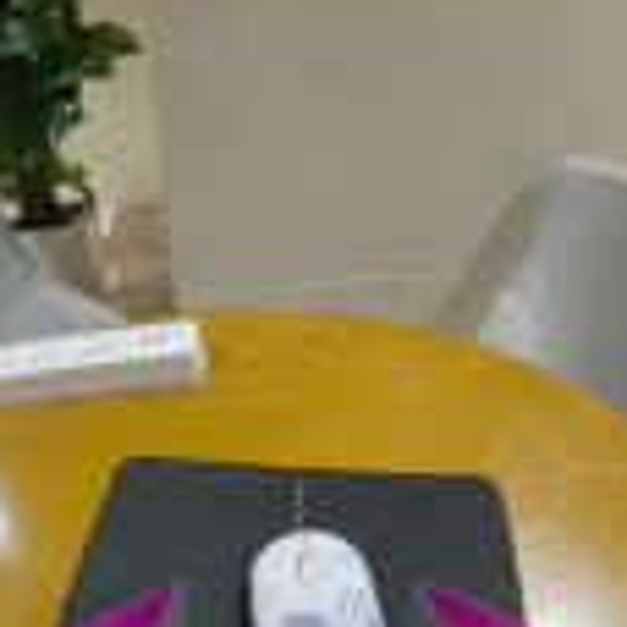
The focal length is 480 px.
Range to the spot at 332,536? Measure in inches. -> 8.9
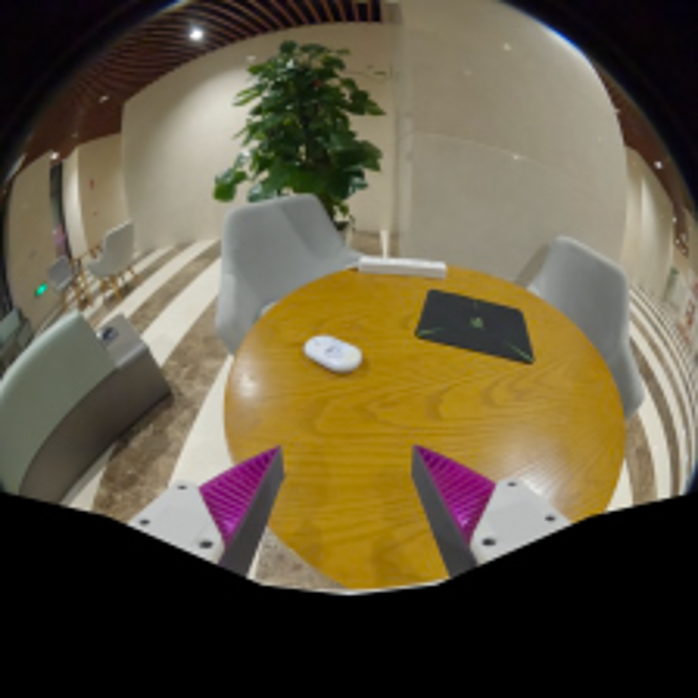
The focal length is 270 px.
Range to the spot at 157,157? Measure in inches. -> 99.3
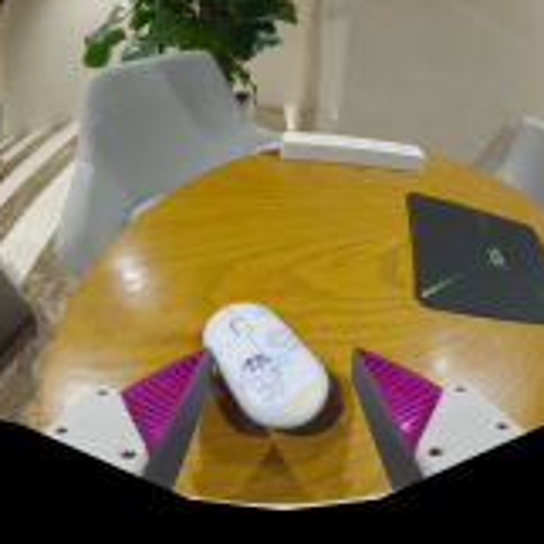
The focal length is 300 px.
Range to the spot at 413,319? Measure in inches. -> 9.2
